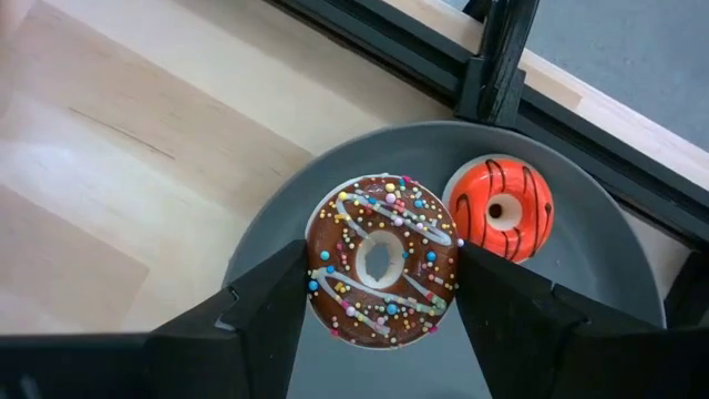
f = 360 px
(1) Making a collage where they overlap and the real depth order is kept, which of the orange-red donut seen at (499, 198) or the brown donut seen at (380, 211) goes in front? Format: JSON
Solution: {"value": "the brown donut"}
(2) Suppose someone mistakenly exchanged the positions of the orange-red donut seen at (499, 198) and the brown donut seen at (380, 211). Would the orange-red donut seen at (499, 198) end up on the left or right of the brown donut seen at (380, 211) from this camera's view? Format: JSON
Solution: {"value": "left"}
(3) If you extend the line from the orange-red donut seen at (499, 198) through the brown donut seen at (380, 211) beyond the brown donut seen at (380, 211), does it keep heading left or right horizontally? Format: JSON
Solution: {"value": "left"}
